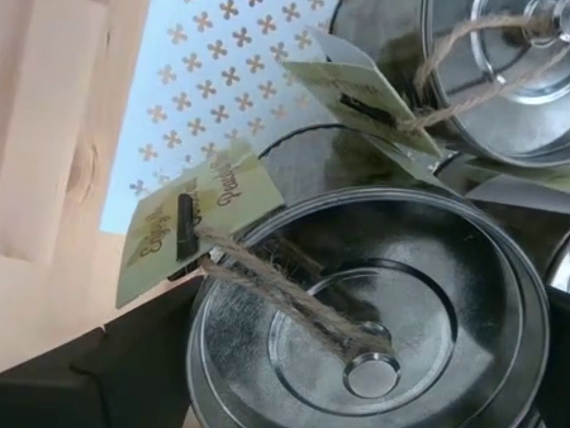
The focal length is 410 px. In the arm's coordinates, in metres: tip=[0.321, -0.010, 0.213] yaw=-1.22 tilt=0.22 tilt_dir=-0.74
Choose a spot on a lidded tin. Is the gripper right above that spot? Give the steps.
Lidded tin: at (360, 333)
Going straight down, the gripper lands at: (359, 292)
Offset right in the picture ~ -0.008 m
Offset up in the picture ~ 0.003 m
Picture right, in the arm's axes = (cos(yaw), sin(yaw)) = (cos(-1.22), sin(-1.22)) = (0.344, -0.939)
Picture up, in the arm's axes = (-sin(yaw), cos(yaw)) = (0.939, 0.344)
Move = offset right * picture right + offset up * picture up = -0.008 * (0.344, -0.939) + 0.003 * (0.939, 0.344) = (0.000, 0.009) m
Goal = tip + move = (0.321, -0.010) + (0.000, 0.009) = (0.321, -0.001) m
Distance to move = sqrt(0.000**2 + 0.009**2) = 0.009 m
Lined up (within 0.02 m)? 0.009 < 0.02, so yes
